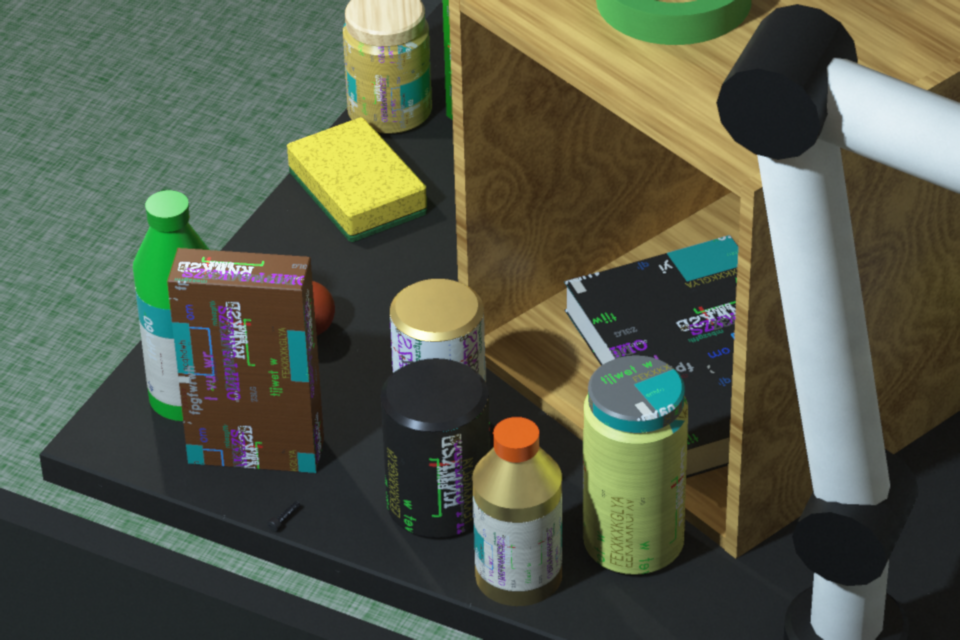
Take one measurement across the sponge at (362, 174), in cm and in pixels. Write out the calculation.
Real size ≈ 7.5 cm
Endpoints: (322, 209), (391, 149)
Size in the image = √((391 - 322)² + (209 - 149)²) = 91 px
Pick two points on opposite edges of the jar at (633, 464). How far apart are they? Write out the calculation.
Real size ≈ 6.8 cm
Endpoints: (584, 464), (685, 464)
Size in the image = 685 - 584 = 101 px
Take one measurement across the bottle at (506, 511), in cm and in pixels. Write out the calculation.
Real size ≈ 5.8 cm
Endpoints: (474, 511), (561, 511)
Size in the image = 561 - 474 = 87 px
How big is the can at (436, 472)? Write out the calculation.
Real size ≈ 12.6 cm
Endpoints: (433, 358), (438, 537)
Size in the image = √((438 - 433)² + (537 - 358)²) = 179 px
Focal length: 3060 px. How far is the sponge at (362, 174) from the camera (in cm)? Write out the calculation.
Distance from the camera = focal length · real size / size in the image = 3060 · 7.5 / 91 = 252.2 cm
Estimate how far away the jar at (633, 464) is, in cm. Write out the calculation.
Distance from the camera = focal length · real size / size in the image = 3060 · 6.8 / 101 = 206.0 cm
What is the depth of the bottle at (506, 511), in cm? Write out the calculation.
Distance from the camera = focal length · real size / size in the image = 3060 · 5.8 / 87 = 204.0 cm
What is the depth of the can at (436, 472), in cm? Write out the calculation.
Distance from the camera = focal length · real size / size in the image = 3060 · 12.6 / 179 = 215.4 cm
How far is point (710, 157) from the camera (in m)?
1.94
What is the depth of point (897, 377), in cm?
214.9
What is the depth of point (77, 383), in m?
3.50
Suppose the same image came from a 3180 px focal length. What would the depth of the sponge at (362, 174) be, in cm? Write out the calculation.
Distance from the camera = focal length · real size / size in the image = 3180 · 7.5 / 91 = 262.1 cm
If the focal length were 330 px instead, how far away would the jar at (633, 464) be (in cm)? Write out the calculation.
Distance from the camera = focal length · real size / size in the image = 330 · 6.8 / 101 = 22.2 cm
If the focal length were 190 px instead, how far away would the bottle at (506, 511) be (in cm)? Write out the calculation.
Distance from the camera = focal length · real size / size in the image = 190 · 5.8 / 87 = 12.7 cm
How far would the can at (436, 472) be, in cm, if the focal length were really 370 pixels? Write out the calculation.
Distance from the camera = focal length · real size / size in the image = 370 · 12.6 / 179 = 26.0 cm
